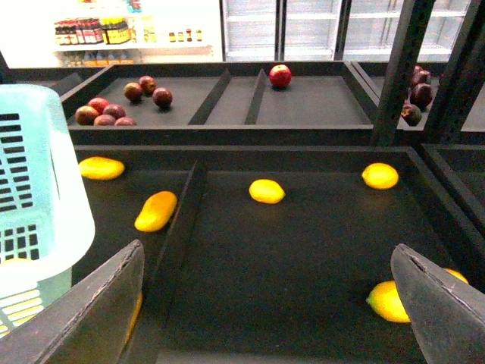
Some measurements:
With the gripper as reference, the basket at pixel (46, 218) sits to the left.
The axial distance from the jaws to the basket is 279 millimetres.
